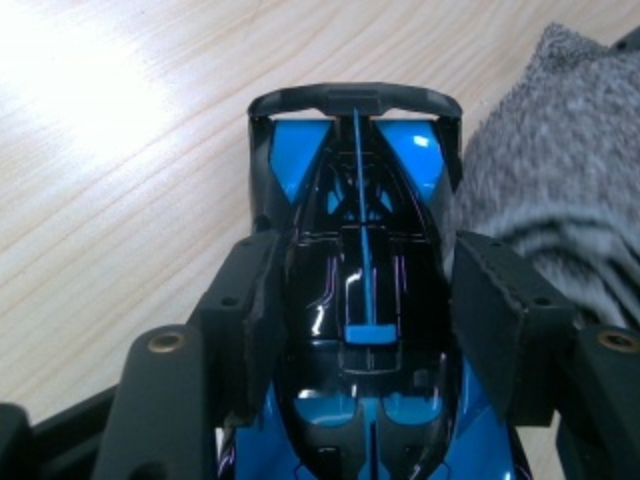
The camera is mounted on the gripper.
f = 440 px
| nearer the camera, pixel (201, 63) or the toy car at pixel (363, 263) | toy car at pixel (363, 263) |
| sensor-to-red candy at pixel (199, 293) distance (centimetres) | not in the image |
